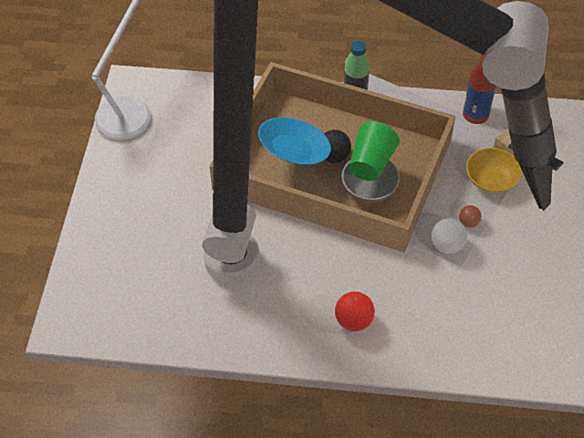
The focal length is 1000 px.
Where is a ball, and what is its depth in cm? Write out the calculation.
Location: (449, 235)
Endpoints: (449, 218), (449, 253)
Apparent size = 253 - 218 = 35 px
True size ≈ 6.4 cm
Distance from the camera = focal length * true size / apparent size = 1000 * 6.4 / 35 = 182.9 cm
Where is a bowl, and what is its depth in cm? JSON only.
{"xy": [493, 170], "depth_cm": 199.4}
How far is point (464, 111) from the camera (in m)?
2.069
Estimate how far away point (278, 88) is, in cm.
211.7
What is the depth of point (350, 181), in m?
1.965
